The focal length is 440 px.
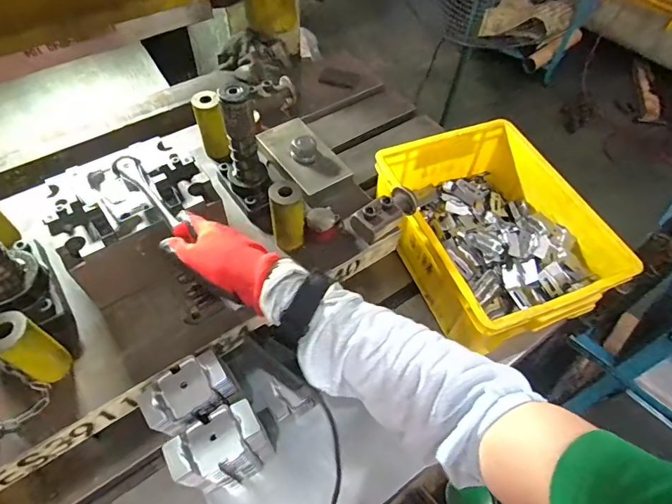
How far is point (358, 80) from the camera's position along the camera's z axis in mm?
1076

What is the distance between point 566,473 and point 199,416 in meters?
0.343

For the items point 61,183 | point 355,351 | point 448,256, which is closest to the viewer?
point 355,351

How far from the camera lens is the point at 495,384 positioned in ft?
1.097

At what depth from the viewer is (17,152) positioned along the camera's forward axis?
2.522ft

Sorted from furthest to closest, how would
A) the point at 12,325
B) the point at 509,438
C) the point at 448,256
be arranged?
the point at 448,256 > the point at 12,325 > the point at 509,438

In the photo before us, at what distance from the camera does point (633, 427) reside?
913 millimetres

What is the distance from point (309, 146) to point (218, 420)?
388mm

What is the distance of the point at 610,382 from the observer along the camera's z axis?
95.2 centimetres

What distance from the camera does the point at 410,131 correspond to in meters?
0.958

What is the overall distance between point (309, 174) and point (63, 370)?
390 millimetres

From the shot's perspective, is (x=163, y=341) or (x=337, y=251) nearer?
(x=163, y=341)

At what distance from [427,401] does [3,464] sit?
426mm

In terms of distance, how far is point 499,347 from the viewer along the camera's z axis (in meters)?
0.665

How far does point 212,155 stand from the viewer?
675 millimetres

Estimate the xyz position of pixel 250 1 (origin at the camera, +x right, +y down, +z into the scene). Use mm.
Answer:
(-65, -190, 329)

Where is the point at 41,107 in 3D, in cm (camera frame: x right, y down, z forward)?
(-69.4, -34.1, 102.8)

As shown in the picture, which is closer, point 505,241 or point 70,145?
point 505,241

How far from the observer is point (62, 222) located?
480 mm

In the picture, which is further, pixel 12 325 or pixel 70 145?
pixel 70 145

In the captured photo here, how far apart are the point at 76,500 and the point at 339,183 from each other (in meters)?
0.531

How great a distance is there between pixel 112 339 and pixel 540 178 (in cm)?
67.8

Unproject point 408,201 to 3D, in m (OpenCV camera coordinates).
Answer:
(0.102, -0.072, 0.615)
